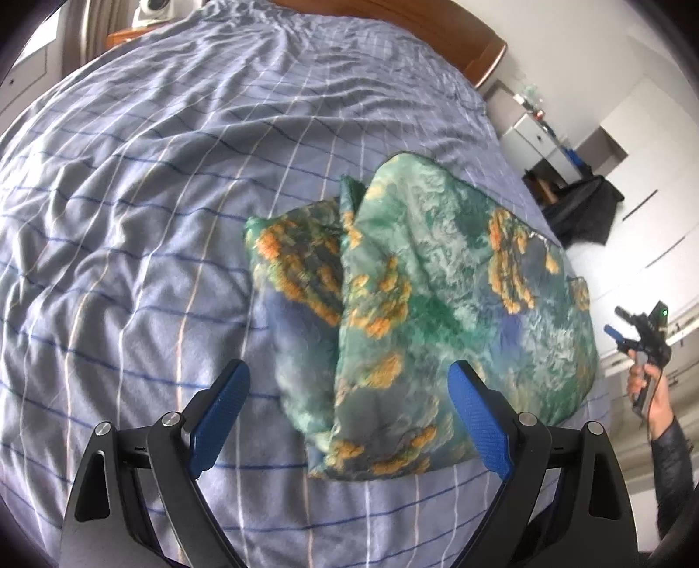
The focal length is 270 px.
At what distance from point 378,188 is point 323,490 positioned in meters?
0.213

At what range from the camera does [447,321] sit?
0.600 ft

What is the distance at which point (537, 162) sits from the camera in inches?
53.95

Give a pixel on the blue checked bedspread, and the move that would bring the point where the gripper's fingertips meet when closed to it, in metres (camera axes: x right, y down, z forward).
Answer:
(153, 196), offset (-0.173, -0.119, 0.057)

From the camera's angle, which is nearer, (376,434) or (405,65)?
(376,434)

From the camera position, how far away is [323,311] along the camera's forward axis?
0.169 m

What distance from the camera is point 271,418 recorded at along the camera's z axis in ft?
0.530

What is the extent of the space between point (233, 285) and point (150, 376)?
0.304 ft

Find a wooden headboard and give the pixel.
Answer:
(437, 31)

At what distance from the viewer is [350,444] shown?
13.5cm

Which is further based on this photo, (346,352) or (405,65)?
(405,65)

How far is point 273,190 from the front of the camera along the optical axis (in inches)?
9.98

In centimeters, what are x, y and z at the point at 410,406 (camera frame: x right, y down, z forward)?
(3.7, 6.8, 14.7)

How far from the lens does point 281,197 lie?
25.5 cm

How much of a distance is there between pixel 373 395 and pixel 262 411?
0.076m

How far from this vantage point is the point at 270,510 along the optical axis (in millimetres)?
129

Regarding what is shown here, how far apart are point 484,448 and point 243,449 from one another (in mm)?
142

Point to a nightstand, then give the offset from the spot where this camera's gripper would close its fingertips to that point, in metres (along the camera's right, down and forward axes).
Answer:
(537, 130), offset (1.187, -1.031, 1.024)

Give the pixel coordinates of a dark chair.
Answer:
(581, 205)

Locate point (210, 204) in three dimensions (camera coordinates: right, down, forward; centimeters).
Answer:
(-12.2, -7.7, 21.3)

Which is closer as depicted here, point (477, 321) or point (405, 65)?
point (477, 321)
